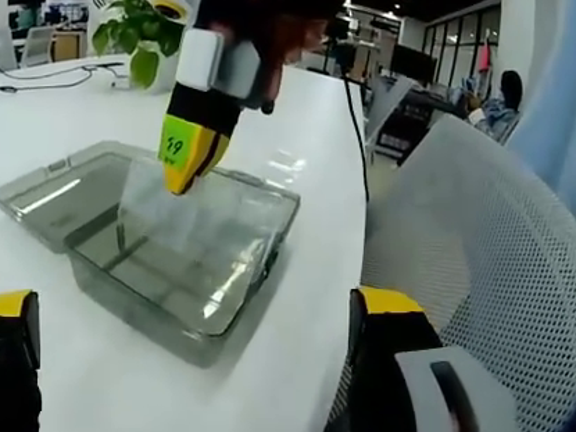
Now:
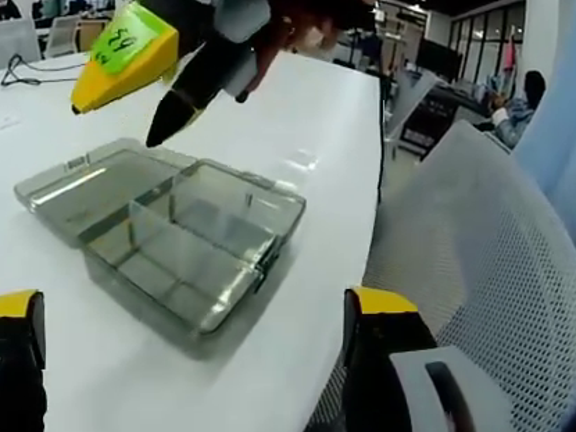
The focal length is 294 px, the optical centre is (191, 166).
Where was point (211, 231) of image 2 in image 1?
[203, 232]
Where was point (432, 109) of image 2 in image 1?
[407, 113]
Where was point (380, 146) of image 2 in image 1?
[361, 148]
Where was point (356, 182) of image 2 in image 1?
[342, 181]
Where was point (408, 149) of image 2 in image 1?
[385, 153]
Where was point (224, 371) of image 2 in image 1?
[229, 378]
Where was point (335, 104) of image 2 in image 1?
[314, 108]
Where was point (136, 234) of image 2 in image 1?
[125, 237]
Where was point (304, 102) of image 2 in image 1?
[283, 106]
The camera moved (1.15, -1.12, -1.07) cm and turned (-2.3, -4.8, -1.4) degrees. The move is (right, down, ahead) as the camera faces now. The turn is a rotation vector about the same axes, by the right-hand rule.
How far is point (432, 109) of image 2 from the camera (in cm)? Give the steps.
Same point in image 1: (407, 113)
Lens distortion: too large to triangulate
Depth: about 201.7 cm
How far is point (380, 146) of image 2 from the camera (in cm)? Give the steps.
Same point in image 1: (361, 148)
Lens distortion: too large to triangulate
Depth: about 50.9 cm
